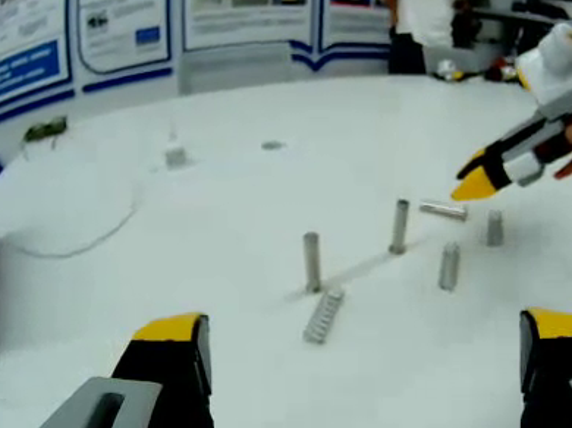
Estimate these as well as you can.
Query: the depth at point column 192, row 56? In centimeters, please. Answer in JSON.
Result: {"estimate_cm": 99.1}
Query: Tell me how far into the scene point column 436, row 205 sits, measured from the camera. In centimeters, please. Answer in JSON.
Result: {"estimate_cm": 34.2}
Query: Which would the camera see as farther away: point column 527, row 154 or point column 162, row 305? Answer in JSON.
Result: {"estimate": "point column 162, row 305"}
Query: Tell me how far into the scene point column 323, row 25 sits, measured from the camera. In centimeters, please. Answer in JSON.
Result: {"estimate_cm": 203.7}
